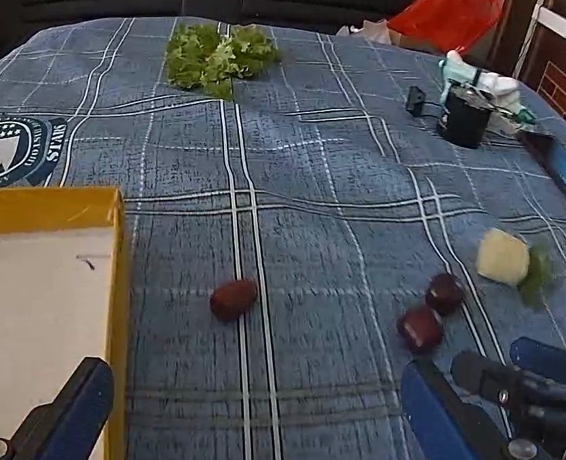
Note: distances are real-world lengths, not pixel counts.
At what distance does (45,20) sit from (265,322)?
1.458 metres

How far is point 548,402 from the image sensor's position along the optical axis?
0.426 ft

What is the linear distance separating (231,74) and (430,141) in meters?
0.240

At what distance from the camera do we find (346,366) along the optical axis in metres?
0.223

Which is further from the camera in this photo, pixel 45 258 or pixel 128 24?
pixel 128 24

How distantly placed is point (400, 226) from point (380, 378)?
0.135m

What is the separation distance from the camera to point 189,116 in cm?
38.3

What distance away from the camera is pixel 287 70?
0.512 metres

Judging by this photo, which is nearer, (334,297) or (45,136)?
(334,297)

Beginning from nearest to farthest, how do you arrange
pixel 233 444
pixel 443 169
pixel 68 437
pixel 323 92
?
pixel 68 437 → pixel 233 444 → pixel 443 169 → pixel 323 92

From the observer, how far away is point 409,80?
54.2cm

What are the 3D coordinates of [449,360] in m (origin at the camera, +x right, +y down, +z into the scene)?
(0.104, 0.079, 0.233)

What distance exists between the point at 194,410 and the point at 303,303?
0.309ft

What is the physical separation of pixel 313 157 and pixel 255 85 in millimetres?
160

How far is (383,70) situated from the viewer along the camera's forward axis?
0.550 meters

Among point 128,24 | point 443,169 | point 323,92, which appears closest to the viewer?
point 443,169

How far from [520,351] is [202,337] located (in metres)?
0.186

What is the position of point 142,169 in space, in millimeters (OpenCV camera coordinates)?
(-110, -48, 312)

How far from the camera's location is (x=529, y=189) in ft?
1.270

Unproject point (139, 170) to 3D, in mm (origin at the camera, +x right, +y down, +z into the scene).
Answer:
(-112, -48, 312)

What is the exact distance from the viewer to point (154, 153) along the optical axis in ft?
1.060

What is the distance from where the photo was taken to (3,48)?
3.800 feet
